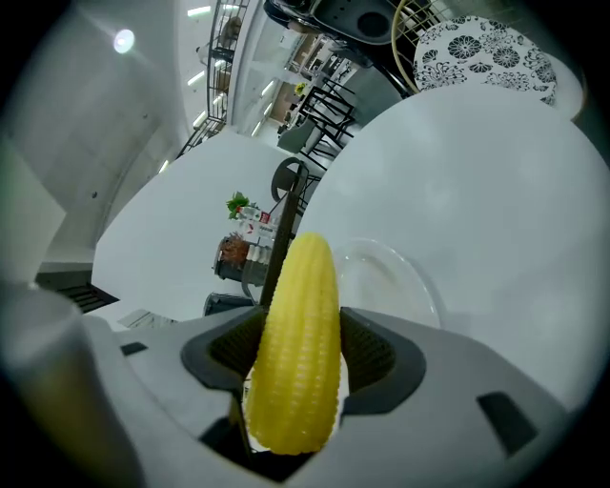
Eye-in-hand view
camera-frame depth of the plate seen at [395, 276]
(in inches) 5.1 inches
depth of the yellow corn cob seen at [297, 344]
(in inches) 3.2 inches
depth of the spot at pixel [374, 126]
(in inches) 8.6 inches
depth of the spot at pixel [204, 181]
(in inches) 90.7 inches
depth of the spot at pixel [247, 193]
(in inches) 104.2 inches
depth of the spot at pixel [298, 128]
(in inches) 50.5 inches
